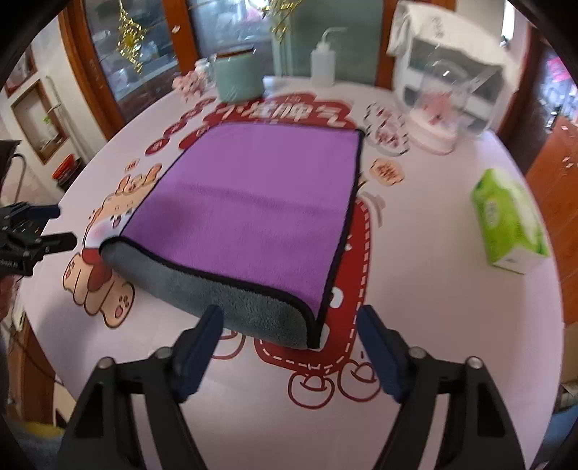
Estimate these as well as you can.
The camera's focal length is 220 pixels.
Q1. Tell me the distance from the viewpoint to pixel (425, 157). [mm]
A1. about 306 mm

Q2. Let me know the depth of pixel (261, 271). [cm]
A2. about 21.5 cm

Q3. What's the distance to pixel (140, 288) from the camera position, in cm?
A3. about 21.4 cm

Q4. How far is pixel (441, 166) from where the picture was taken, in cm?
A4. about 29.5 cm

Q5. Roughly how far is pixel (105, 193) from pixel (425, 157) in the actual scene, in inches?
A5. about 23.5 in

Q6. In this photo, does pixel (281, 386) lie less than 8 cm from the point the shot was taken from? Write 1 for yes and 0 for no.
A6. 0

